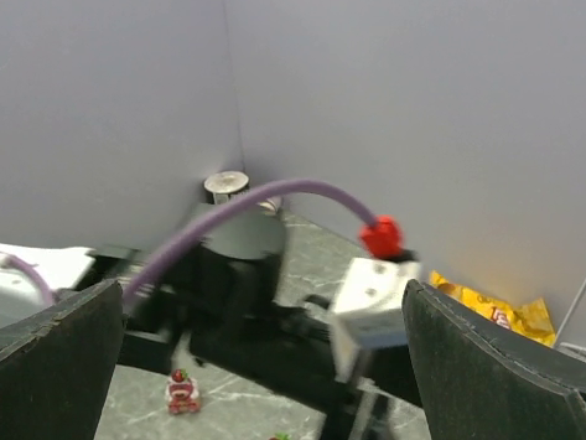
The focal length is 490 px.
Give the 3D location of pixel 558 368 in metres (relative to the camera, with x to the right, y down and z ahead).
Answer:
(0.044, 0.025, 0.080)

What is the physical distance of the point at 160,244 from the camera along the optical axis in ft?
3.614

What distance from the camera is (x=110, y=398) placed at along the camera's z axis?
76.7 centimetres

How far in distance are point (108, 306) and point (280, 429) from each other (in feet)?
2.132

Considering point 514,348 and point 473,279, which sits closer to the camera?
point 514,348

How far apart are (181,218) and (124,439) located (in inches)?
20.92

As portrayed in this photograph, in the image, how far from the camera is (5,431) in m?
0.084

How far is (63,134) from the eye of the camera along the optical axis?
84.5 centimetres

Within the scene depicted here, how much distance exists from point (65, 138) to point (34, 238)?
19.2 centimetres

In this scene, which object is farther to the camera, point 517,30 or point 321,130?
point 321,130

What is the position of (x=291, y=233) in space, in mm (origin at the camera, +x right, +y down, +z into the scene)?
(-4, 32, 1119)

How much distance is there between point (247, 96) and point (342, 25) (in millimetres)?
313

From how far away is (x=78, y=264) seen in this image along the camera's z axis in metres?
0.348

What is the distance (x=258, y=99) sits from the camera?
3.540 ft

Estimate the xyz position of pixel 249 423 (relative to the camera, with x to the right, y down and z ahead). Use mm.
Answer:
(-66, 308, 727)

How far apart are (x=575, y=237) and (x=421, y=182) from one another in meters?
0.262

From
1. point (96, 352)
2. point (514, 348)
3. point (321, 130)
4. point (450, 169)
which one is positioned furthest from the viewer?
point (321, 130)

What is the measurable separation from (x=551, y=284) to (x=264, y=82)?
0.674 m

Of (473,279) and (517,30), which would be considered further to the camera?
(473,279)

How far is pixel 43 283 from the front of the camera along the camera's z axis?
0.325m

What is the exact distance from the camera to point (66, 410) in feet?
0.351

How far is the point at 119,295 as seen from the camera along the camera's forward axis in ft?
0.470

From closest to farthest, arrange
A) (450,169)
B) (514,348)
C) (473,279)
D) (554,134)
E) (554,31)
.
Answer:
(514,348) → (554,31) → (554,134) → (450,169) → (473,279)
